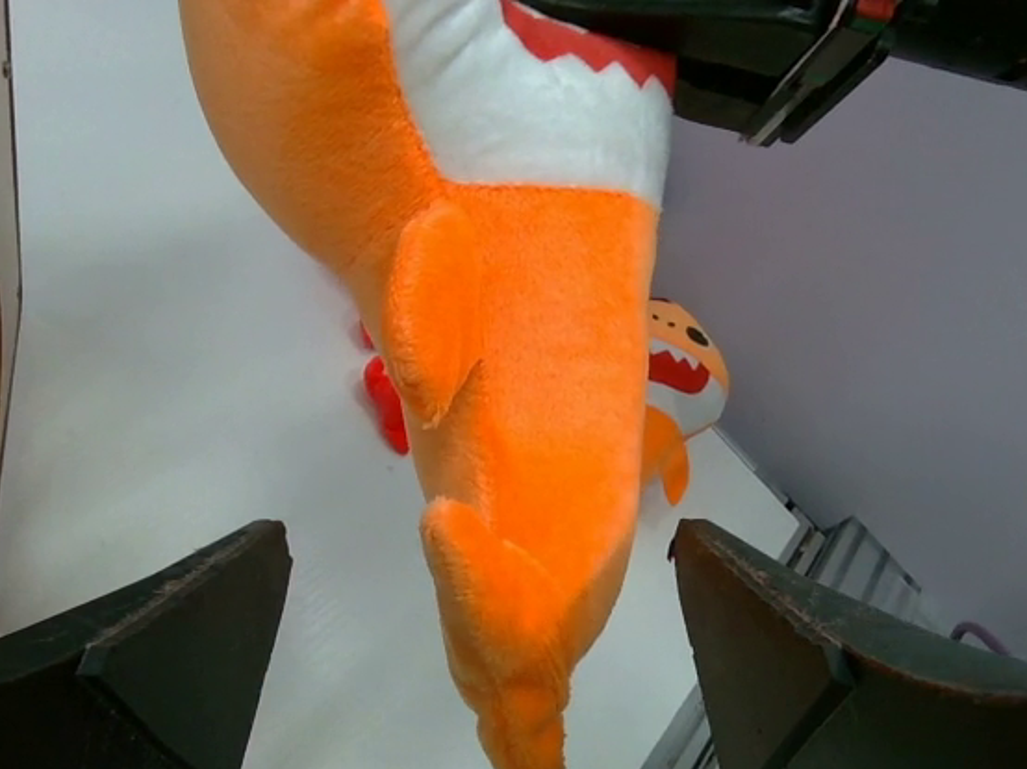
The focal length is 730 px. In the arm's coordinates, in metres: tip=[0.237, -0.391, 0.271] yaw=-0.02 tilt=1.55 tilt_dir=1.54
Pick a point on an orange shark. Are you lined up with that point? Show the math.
Orange shark: pixel (686, 369)
Where the gripper would land if lowered straight down: (481, 534)
Error right in the picture ≈ 0.221 m
Error up in the picture ≈ 0.275 m
Picture right, in the arm's axes = (cos(yaw), sin(yaw)) = (cos(-0.02), sin(-0.02)) = (1.000, -0.020)
Picture up, in the arm's axes = (-sin(yaw), cos(yaw)) = (0.020, 1.000)
Move = error right · picture right + error up · picture up = 0.221 · (1.000, -0.020) + 0.275 · (0.020, 1.000) = (0.227, 0.271) m
Target = tip + move = (0.237, -0.391) + (0.227, 0.271) = (0.464, -0.120) m
Length of the move = √(0.227² + 0.271²) = 0.354 m
Lined up (within 0.02 m)? 0.354 ≥ 0.02, so no
